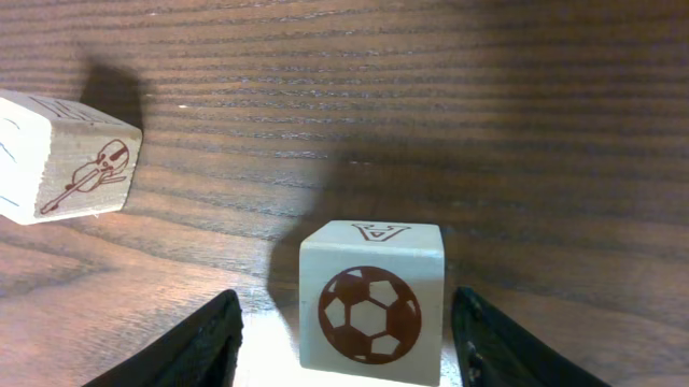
Q: What is the full left/right, up/down, forward/back move of the jaws toward the white block at (371,262)?
A: Right 0.007 meters / up 0.028 meters / back 0.013 meters
